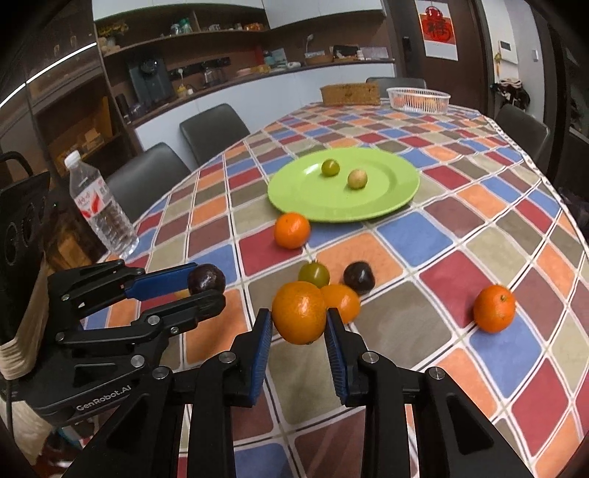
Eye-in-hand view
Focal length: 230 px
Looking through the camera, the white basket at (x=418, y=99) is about 60 cm away.
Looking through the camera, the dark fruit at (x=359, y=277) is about 18 cm away.
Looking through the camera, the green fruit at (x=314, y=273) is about 19 cm away.
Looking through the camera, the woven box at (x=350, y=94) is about 79 cm away.
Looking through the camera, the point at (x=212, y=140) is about 102 cm away.
